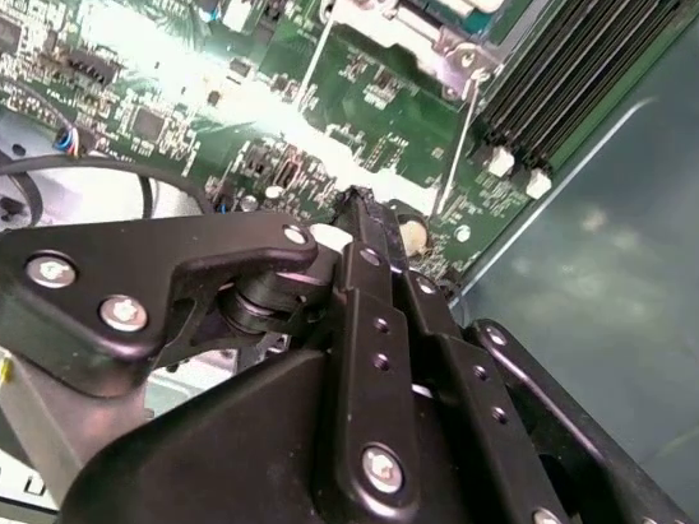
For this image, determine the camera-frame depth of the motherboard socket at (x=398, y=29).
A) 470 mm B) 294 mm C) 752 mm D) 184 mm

D

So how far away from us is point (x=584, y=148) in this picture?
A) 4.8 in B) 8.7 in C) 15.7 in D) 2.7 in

B

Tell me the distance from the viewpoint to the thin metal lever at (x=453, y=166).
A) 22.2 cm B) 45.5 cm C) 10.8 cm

A

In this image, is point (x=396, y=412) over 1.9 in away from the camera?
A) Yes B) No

A

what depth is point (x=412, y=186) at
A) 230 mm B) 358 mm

A

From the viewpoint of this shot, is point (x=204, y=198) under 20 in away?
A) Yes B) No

A

